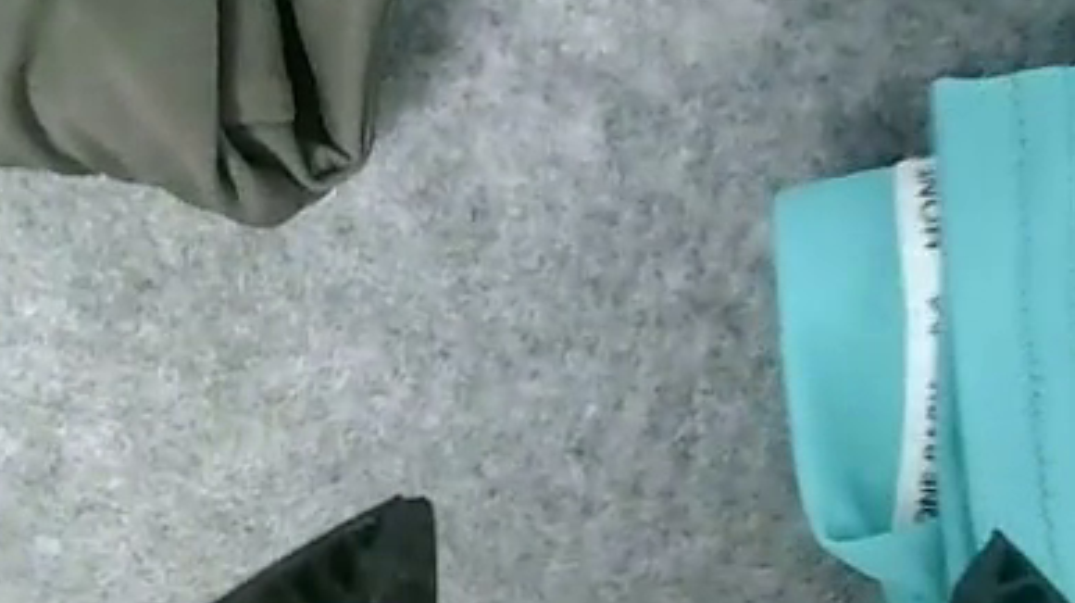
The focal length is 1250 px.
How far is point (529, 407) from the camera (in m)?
0.238
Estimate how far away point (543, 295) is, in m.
0.230
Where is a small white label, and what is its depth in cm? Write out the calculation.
Position in the image: (915, 179)
Endpoints: (918, 159), (918, 521)
Apparent span = 521 - 159 = 362 px
Physical span ≈ 5.5 cm
Distance from the camera = focal length × physical span / apparent span = 1250 × 5.5 / 362 = 19.0 cm
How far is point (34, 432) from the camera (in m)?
0.239
